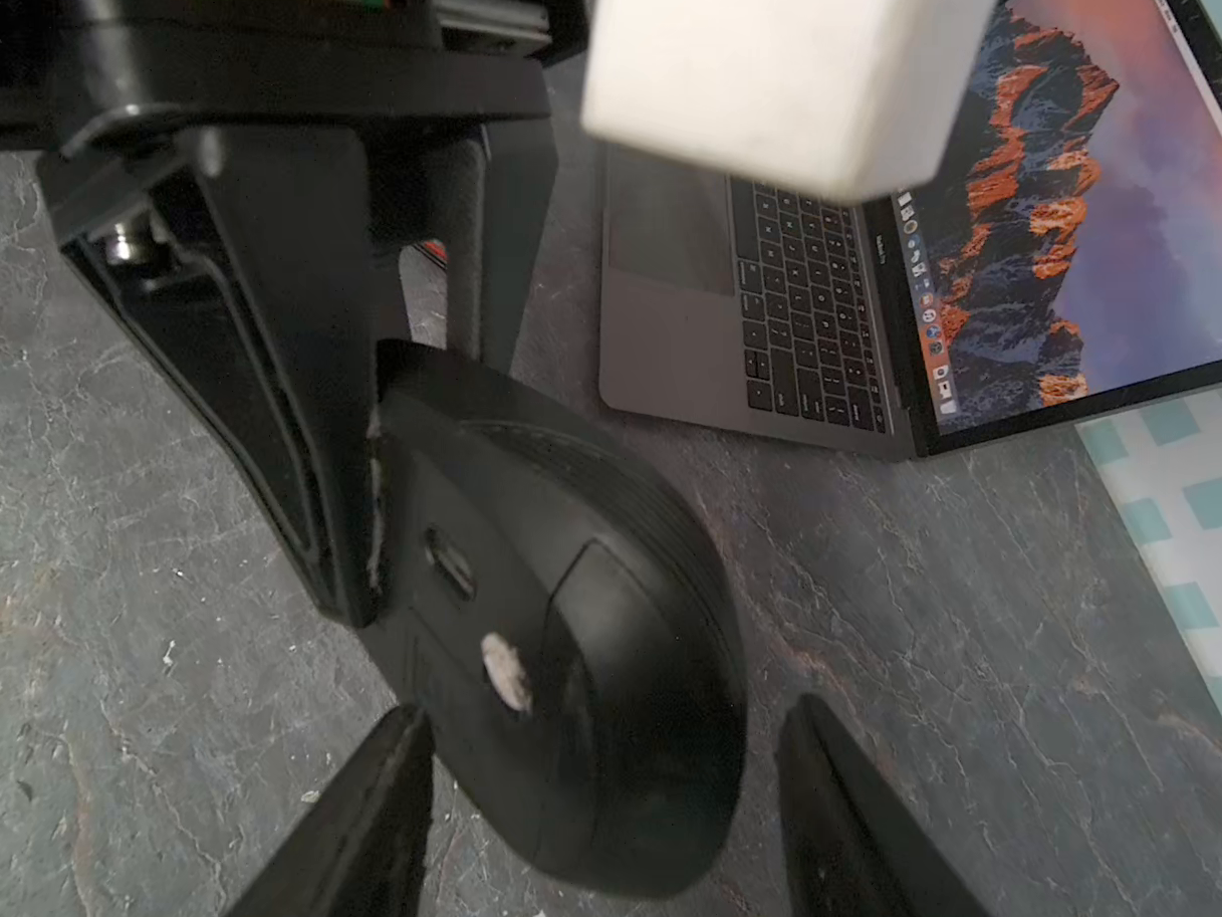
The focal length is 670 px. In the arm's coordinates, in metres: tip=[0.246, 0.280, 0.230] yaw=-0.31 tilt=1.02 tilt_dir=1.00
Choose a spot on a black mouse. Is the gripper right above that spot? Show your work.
Black mouse: pixel (596, 626)
Spot straight below the gripper: (608, 758)
Gap right in the image ~ -0.012 m
Gap up in the image ~ 0.013 m
Image right, in the arm's axes = (cos(yaw), sin(yaw)) = (cos(-0.31), sin(-0.31)) = (0.952, -0.305)
Image up, in the arm's axes = (-sin(yaw), cos(yaw)) = (0.305, 0.952)
Move = gap right * image right + gap up * image up = -0.012 * (0.952, -0.305) + 0.013 * (0.305, 0.952) = (-0.007, 0.016) m
Target = tip + move = (0.246, 0.280) + (-0.007, 0.016) = (0.239, 0.296) m
Length of the move = sqrt((-0.007)**2 + 0.016**2) = 0.017 m
Lined up (within 0.02 m)? 0.017 < 0.02, so yes
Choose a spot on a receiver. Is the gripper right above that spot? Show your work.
Receiver: pixel (451, 570)
Spot straight below the gripper: (608, 758)
Gap right in the image ~ -0.025 m
Gap up in the image ~ 0.022 m
Image right, in the arm's axes = (cos(yaw), sin(yaw)) = (cos(-0.31), sin(-0.31)) = (0.952, -0.305)
Image up, in the arm's axes = (-sin(yaw), cos(yaw)) = (0.305, 0.952)
Move = gap right * image right + gap up * image up = -0.025 * (0.952, -0.305) + 0.022 * (0.305, 0.952) = (-0.017, 0.029) m
Target = tip + move = (0.246, 0.280) + (-0.017, 0.029) = (0.229, 0.309) m
Length of the move = sqrt((-0.017)**2 + 0.029**2) = 0.034 m
Lined up (within 0.02 m)? 0.034 >= 0.02, so no
